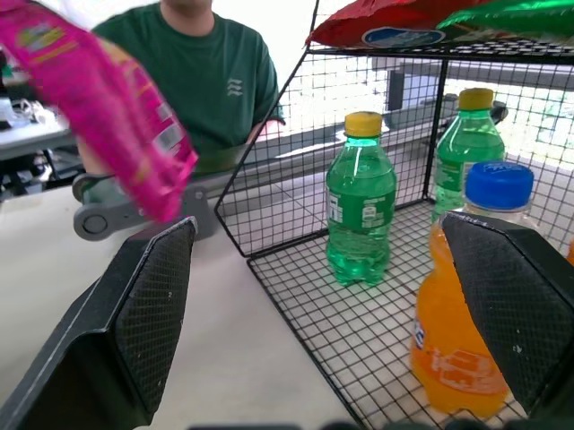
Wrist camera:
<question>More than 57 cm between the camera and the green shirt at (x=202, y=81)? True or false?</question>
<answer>true</answer>
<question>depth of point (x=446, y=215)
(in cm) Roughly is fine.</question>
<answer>The camera is 10 cm from point (x=446, y=215).</answer>
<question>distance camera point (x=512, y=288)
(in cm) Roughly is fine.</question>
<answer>Around 7 cm.</answer>
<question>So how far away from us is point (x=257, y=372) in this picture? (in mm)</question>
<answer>Depth: 263 mm.</answer>
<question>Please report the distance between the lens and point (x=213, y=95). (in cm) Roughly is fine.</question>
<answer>It's about 84 cm away.</answer>
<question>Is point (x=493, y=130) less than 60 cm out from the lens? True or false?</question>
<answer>true</answer>
